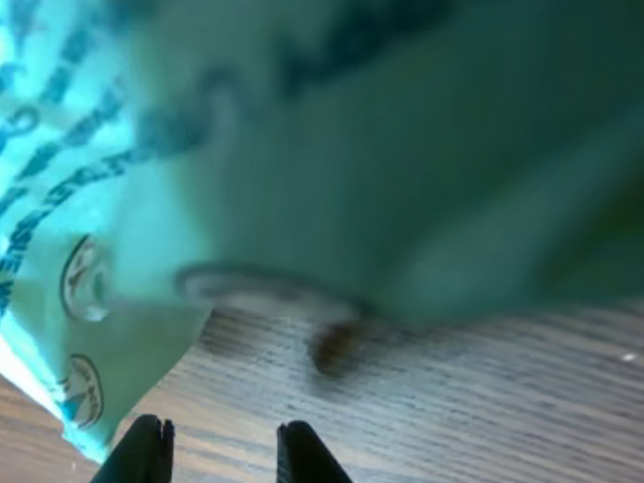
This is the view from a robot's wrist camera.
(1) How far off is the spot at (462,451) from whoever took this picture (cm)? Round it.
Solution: 10 centimeters
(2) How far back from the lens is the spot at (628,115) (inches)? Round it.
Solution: 2 inches
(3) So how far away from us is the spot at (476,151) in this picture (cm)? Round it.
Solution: 6 centimeters
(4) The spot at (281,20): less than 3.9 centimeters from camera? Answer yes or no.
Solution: no
